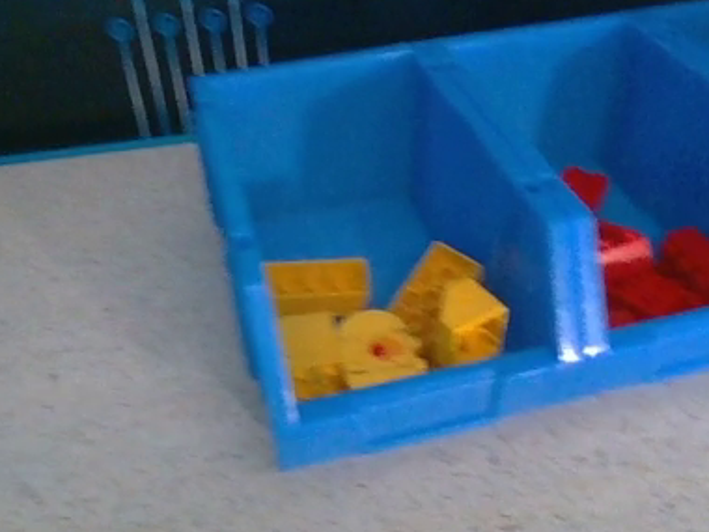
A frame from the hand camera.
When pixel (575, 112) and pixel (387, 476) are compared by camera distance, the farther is pixel (575, 112).
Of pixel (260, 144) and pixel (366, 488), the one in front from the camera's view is pixel (366, 488).
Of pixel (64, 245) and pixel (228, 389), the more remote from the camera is pixel (64, 245).
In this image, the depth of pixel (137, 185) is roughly 0.566 meters.
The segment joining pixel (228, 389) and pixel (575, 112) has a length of 0.314 meters.
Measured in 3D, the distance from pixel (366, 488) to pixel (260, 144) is 0.234 meters.
